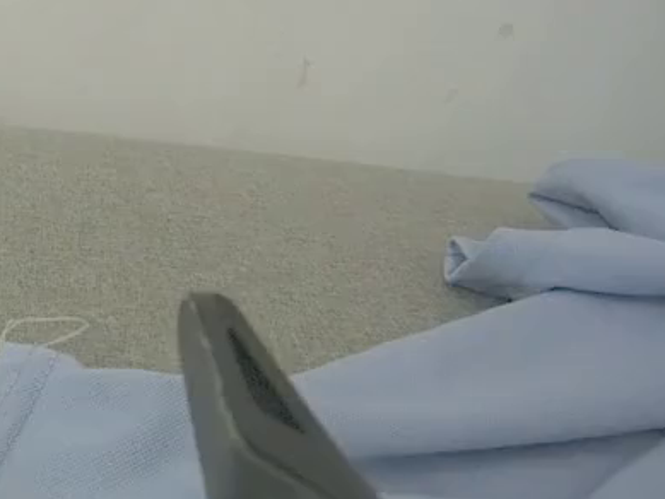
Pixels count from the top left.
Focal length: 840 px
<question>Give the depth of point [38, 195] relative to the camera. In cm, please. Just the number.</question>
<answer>34.4</answer>
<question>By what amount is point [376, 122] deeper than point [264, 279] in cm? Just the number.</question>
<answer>31.5</answer>
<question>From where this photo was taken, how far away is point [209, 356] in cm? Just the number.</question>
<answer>9.6</answer>
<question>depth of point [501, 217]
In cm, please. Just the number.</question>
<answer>44.2</answer>
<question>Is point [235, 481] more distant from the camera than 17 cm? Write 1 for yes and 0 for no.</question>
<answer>0</answer>
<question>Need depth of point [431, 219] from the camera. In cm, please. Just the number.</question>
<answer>42.3</answer>
